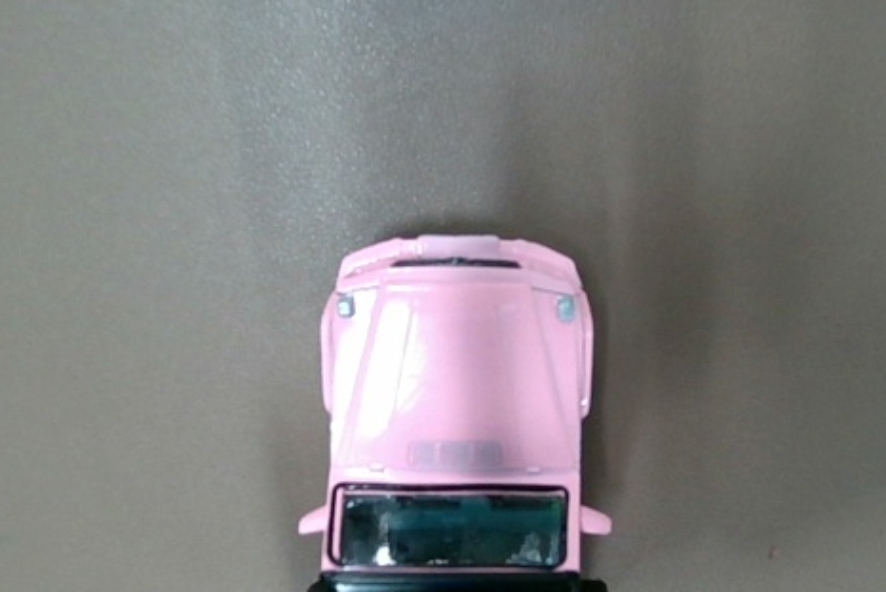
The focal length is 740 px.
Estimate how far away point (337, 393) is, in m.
0.137
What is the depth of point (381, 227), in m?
0.157
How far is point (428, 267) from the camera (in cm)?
13.4
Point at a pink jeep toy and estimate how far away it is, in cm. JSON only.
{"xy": [455, 335], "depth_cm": 13.2}
